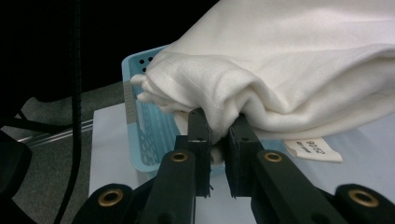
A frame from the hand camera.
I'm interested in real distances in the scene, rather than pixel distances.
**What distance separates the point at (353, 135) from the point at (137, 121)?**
Estimated: 28.3 centimeters.

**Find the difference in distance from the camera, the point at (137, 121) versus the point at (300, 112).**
By about 12.6 centimeters.

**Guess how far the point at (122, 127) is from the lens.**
Around 33.9 centimeters.

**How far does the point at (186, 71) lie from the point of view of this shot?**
The point at (186, 71) sits about 10.6 centimeters away.

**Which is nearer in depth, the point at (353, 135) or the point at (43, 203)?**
The point at (353, 135) is closest.

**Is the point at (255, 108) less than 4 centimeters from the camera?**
no

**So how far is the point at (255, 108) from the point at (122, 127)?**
Close to 28.8 centimeters.

